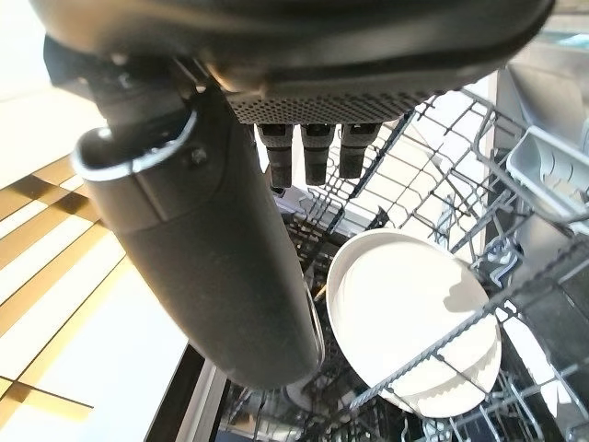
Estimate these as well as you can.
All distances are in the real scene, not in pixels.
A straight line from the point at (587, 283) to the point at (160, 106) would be 30.8 cm long.
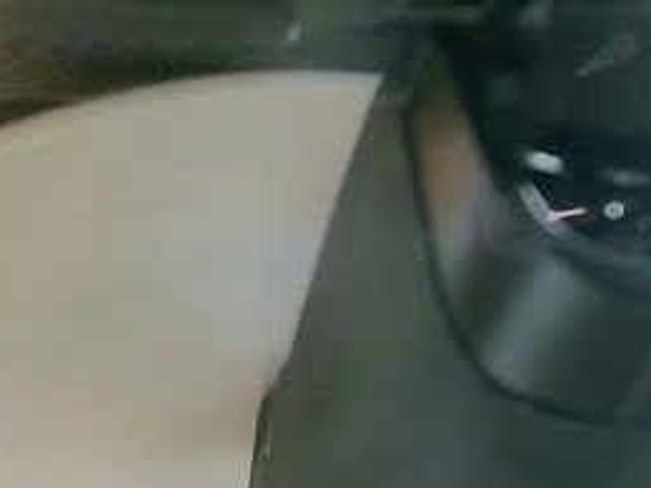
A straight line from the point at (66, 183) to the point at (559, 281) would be 4.9 cm long.
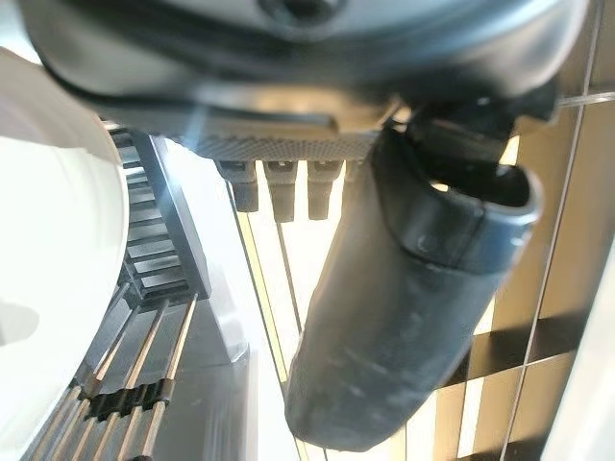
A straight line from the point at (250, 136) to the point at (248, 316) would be 36.3 cm long.
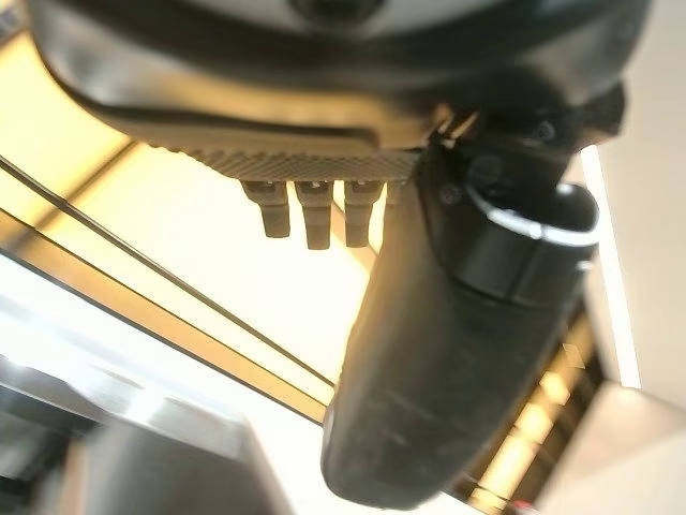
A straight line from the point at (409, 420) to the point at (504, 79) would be 6.6 cm long.
